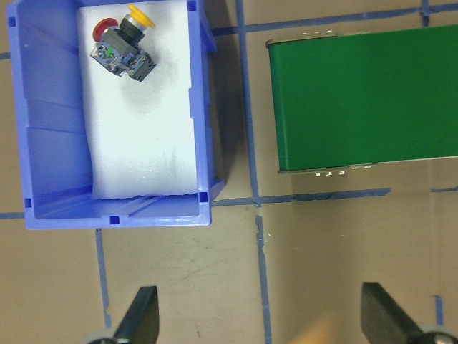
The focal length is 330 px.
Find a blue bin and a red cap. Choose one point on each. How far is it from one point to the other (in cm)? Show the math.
Blue bin: at (44, 128), depth ≈ 37.4 cm
Red cap: at (104, 27), depth ≈ 41.0 cm
Difference across the image ≈ 14.1 cm
Depth difference = 41.0 − 37.4 = 3.6 cm
Straight-line distance = √(difference across the image² + depth difference²) = √(14.1² + 3.6²) = 14.6 cm
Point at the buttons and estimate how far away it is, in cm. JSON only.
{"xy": [122, 54], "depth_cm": 38.2}
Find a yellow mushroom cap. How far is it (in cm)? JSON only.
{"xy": [142, 15], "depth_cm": 37.7}
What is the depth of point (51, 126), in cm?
38.7
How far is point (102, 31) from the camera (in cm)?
41.1
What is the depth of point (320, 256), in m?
0.47
